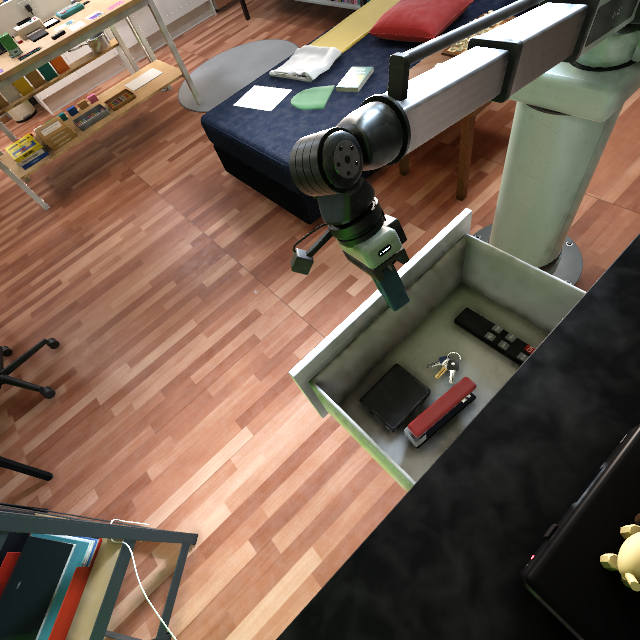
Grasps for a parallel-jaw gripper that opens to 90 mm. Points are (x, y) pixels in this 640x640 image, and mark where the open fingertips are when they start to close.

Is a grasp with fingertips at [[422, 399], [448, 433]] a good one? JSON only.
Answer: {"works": true}

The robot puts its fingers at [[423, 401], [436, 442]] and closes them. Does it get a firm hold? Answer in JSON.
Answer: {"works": true}

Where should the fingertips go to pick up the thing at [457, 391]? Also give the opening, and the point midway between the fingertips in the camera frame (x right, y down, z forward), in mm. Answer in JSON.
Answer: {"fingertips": [[423, 401], [451, 429]], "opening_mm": 67, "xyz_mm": [213, 173, 684]}

